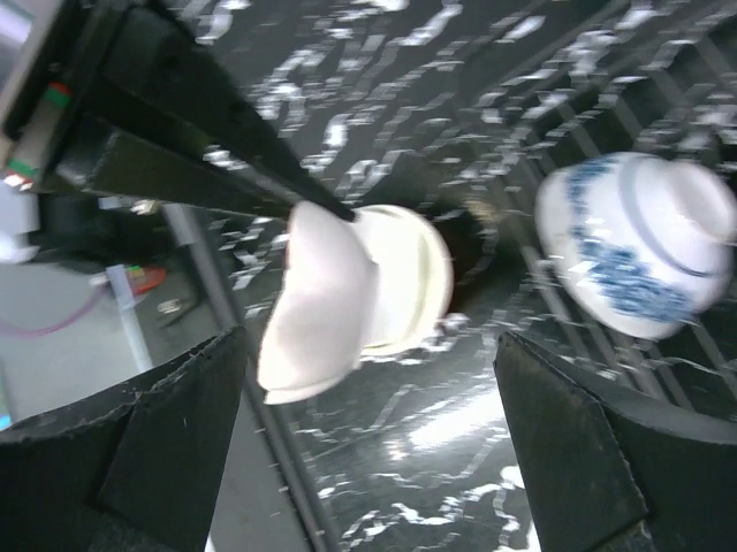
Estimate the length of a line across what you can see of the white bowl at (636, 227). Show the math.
Physical span ≈ 10.2 cm
Edges: (623, 332), (642, 154)
Span in the image = √((642 - 623)² + (332 - 154)²) = 179 px
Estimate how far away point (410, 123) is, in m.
0.408
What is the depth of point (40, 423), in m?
0.075
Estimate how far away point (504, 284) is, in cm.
36.6
